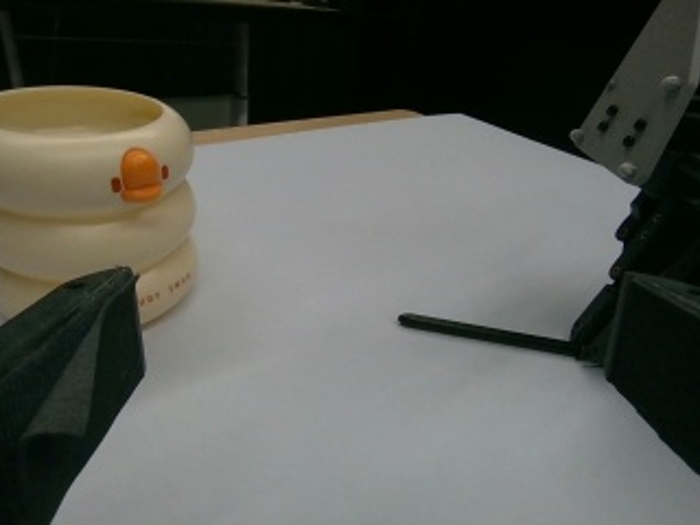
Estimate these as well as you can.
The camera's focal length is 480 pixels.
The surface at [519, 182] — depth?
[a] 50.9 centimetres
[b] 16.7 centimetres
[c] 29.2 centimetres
a
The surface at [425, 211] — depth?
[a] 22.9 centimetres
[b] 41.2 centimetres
b
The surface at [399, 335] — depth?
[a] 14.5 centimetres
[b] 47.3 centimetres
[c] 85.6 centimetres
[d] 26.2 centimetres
d
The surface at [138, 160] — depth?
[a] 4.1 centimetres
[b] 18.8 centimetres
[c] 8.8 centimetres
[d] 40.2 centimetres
b
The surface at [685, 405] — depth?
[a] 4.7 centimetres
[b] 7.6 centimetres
b
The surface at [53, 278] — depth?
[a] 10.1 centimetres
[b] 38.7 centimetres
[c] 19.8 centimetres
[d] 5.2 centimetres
c
